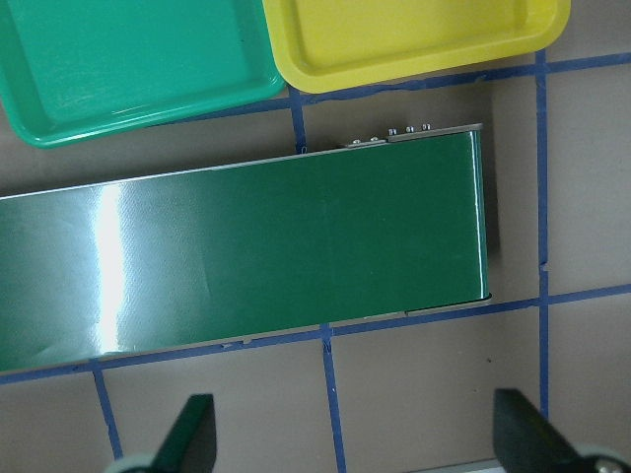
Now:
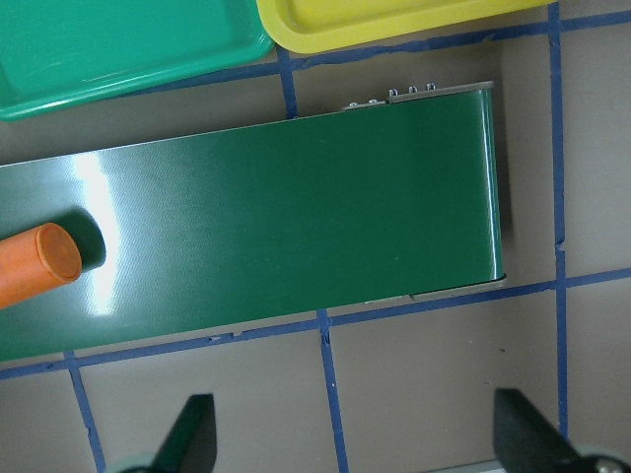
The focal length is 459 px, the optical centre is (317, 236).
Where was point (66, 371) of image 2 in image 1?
[90, 372]
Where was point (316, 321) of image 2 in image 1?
[320, 331]
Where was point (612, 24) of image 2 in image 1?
[594, 67]
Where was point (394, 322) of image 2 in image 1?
[391, 333]
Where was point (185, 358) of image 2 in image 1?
[199, 363]
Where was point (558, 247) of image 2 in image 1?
[541, 268]
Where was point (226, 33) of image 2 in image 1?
[243, 72]
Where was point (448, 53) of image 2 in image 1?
[443, 92]
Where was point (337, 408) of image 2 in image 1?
[337, 411]
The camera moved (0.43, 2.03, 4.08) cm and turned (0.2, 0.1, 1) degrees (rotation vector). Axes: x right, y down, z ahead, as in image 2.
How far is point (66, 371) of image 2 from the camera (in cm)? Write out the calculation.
Same point in image 1: (90, 372)
Lens distortion: small
Without the rotation = (90, 372) rotated by (-0.2, -0.1, -1) degrees = (91, 378)
Disparity in x = 91 - 66 = 25 px
Pixels from centre = 91 - 317 = -226 px
Depth = (focal length × move right - pixels from centre × move ahead) / disparity = (459 × 0.43 - (-226) × 4.08) / 25 = (197.37 - (-922.08)) / 25 = 1119.45 / 25 = 44.8 cm
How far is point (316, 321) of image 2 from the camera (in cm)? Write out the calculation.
Same point in image 1: (320, 331)
Lens distortion: small
Without the rotation = (320, 331) rotated by (-0.2, -0.1, -1) degrees = (321, 333)
Disparity in y = 333 - 321 = 12 px
Pixels from centre = 333 - 236 = 97 px
Depth = (focal length × move down - pixels from centre × move ahead) / disparity = (459 × 2.03 - 97 × 4.08) / 12 = (931.77 - 395.76) / 12 = 536.01 / 12 = 44.7 cm
